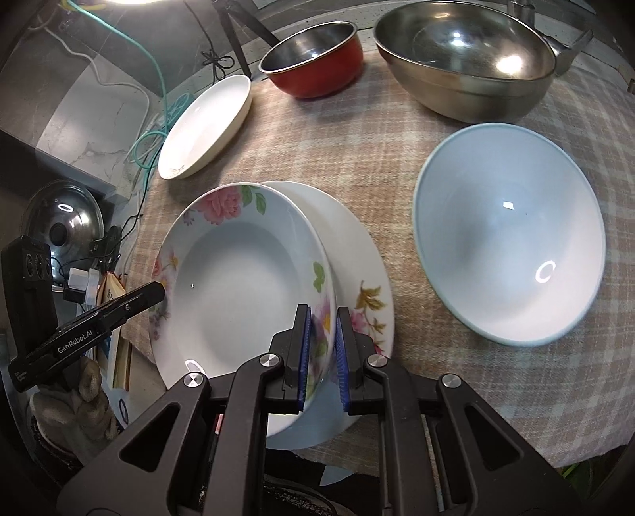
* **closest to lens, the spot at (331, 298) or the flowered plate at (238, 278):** The spot at (331, 298).
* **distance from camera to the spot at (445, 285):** 93 mm.
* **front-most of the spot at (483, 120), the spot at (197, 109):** The spot at (483, 120).
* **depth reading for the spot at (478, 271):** 111 mm.
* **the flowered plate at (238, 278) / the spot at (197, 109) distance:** 293 mm.
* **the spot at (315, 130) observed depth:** 202 mm.
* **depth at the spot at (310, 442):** 114 mm.
